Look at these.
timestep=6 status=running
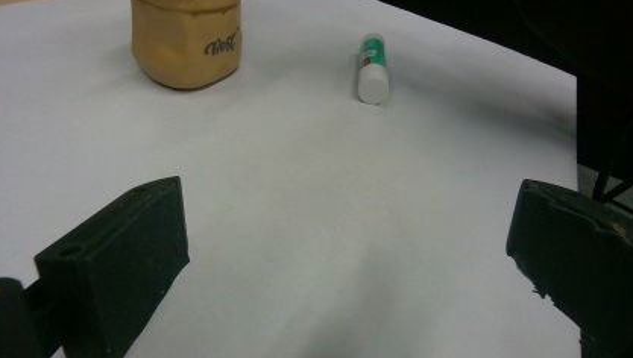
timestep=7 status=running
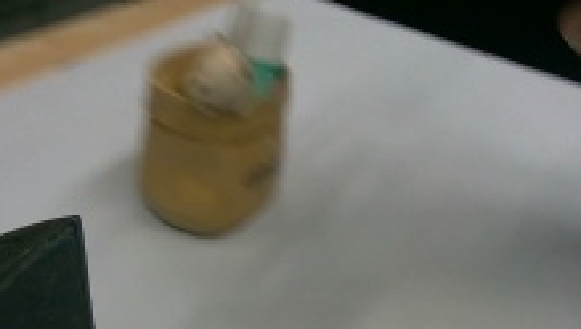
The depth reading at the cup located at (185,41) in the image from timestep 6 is 23 cm.
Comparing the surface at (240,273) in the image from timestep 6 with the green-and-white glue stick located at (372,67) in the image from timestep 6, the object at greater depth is the green-and-white glue stick located at (372,67) in the image from timestep 6.
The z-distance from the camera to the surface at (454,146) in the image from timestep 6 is 27 cm.
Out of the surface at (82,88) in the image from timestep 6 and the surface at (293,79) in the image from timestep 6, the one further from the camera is the surface at (293,79) in the image from timestep 6.
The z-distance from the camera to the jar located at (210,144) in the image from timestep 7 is 28 cm.
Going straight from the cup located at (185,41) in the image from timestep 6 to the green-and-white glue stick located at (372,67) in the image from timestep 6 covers 15 cm.
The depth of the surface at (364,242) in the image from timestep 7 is 32 cm.
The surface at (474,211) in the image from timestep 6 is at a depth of 22 cm.
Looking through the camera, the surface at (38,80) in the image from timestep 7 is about 43 cm away.
